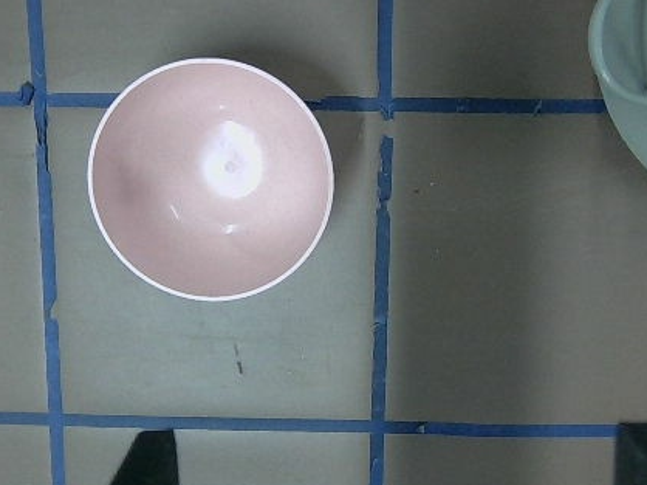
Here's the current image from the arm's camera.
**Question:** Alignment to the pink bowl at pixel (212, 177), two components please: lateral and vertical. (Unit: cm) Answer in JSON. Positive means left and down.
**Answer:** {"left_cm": 9.7, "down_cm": -2.9}

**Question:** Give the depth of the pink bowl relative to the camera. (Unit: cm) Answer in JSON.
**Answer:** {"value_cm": 49.5}

